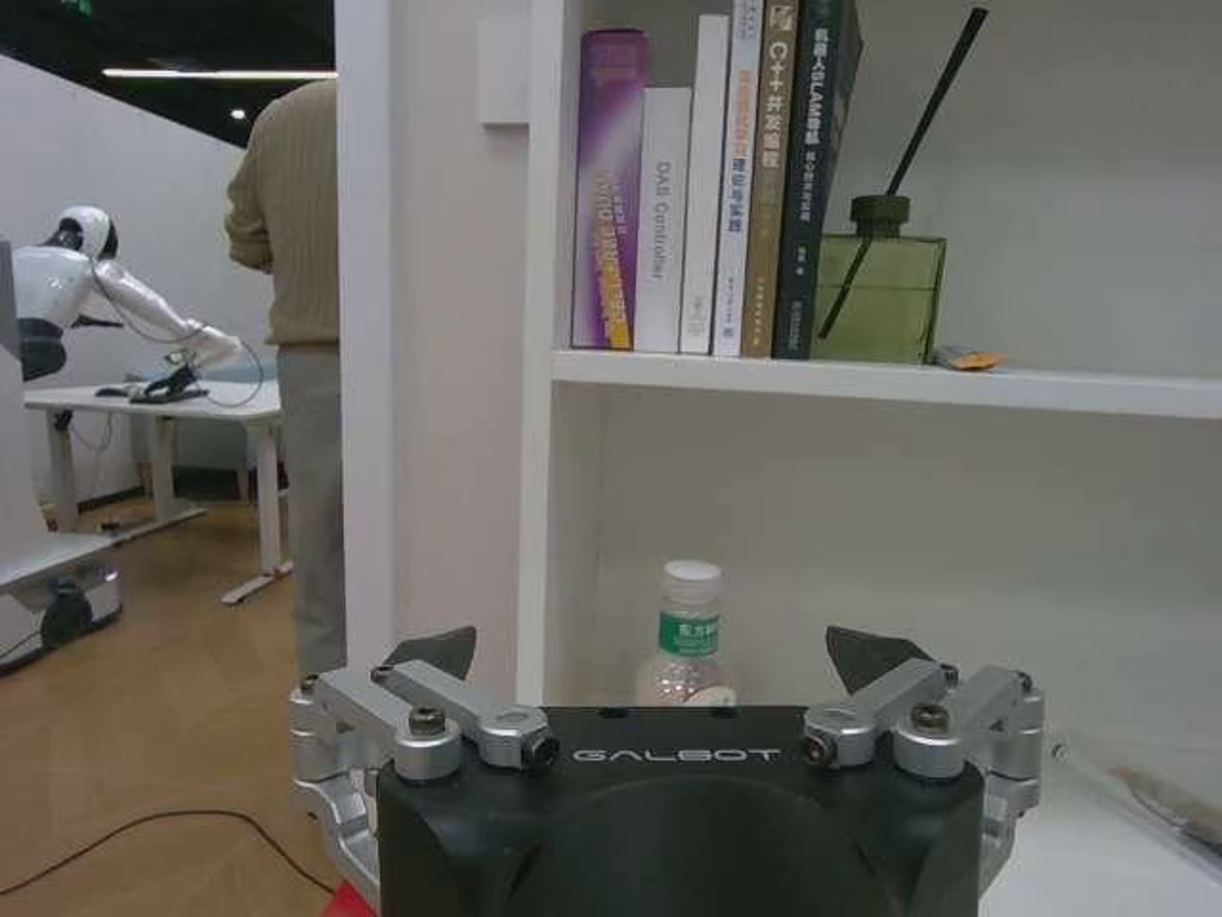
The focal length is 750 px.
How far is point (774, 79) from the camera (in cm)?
46.2
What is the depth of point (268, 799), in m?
1.700
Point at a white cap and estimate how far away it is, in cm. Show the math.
Pixel: (694, 581)
Edge pixels: (665, 581), (720, 581)
Size in pixels = 720 - 665 = 55 px
Physical size: about 3.7 cm
Distance = focal length * physical size / size in pixels = 750 * 3.7 / 55 = 50.5 cm
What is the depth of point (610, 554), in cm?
72.7
